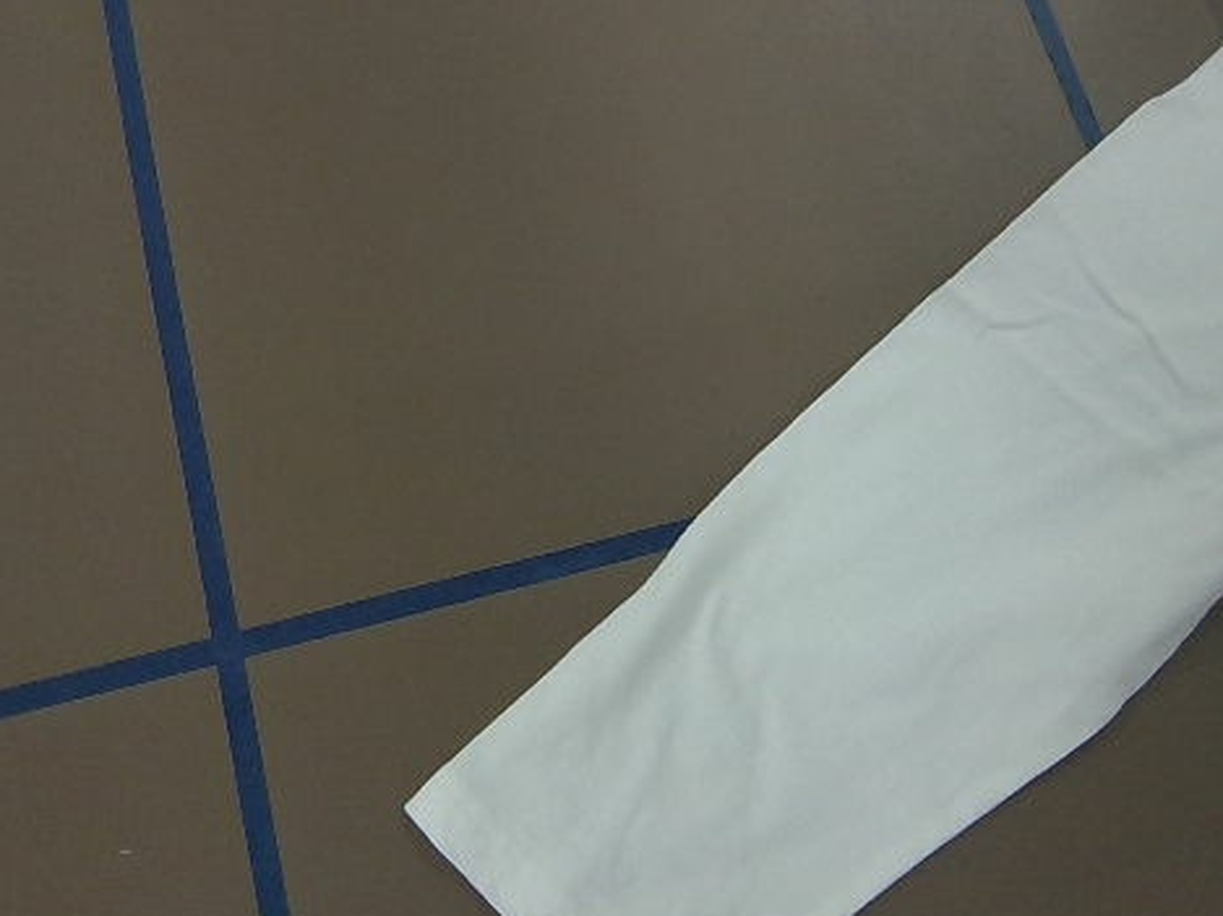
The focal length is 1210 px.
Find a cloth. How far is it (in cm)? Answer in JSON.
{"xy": [934, 585], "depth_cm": 46.6}
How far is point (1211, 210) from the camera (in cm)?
52.7
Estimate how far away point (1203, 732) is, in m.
0.460
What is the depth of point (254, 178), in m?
0.498
